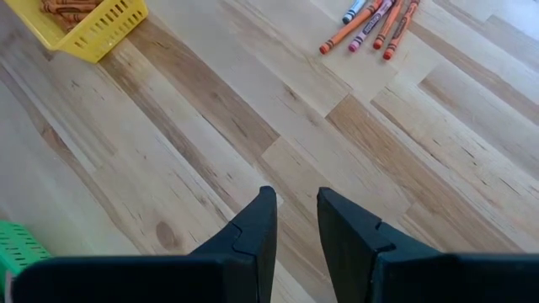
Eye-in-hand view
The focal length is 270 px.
- In the picture, is moving to the crayon at x=356, y=43 from the centre a move towards or away from the right edge?
a: away from
b: towards
- b
- Say someone nudges the crayon at x=356, y=43 straight toward the middle of the picture. Would it slide left or right?
a: right
b: left
- b
